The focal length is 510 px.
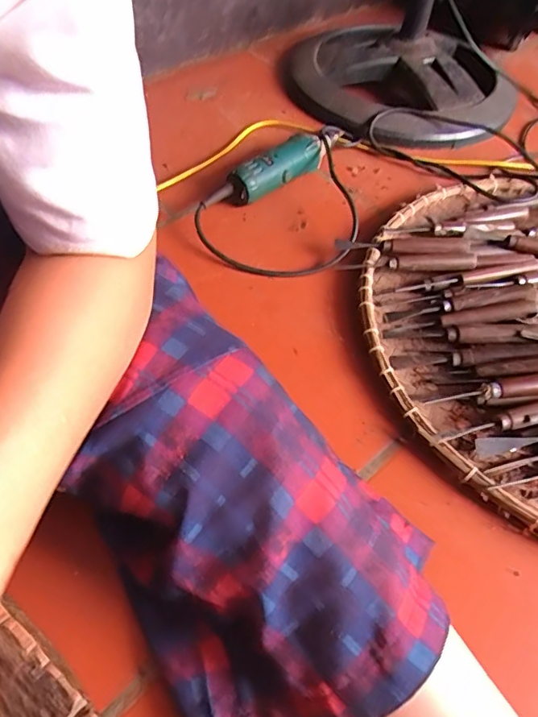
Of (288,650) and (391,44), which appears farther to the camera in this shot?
(391,44)

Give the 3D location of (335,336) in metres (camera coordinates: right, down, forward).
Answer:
(0.074, -0.025, 0.569)

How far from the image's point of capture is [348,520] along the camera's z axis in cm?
31.4

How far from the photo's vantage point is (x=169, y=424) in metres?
0.303

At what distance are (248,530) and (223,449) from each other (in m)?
0.049

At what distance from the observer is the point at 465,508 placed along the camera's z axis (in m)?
0.460

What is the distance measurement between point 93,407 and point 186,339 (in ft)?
0.263

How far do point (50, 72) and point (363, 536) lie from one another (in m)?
0.285

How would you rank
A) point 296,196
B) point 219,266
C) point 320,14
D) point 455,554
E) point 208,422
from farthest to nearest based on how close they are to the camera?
point 320,14 → point 296,196 → point 219,266 → point 455,554 → point 208,422

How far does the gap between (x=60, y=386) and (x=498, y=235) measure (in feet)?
1.953

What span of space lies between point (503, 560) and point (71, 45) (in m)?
0.467

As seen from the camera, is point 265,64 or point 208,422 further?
point 265,64

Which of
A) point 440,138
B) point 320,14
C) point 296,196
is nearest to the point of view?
point 296,196

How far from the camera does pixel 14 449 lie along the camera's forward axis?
22.5 centimetres

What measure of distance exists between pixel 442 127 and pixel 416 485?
0.594 metres

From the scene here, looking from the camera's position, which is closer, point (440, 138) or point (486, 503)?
point (486, 503)

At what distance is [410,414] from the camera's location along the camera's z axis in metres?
0.496

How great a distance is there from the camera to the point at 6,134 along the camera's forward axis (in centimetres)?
21.9

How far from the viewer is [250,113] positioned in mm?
868

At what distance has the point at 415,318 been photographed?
584 millimetres

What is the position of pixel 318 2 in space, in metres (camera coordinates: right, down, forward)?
(0.102, -0.732, 1.054)

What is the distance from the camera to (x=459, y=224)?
66.4 centimetres

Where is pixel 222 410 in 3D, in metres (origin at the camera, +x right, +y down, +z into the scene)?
(-0.028, 0.031, 0.308)
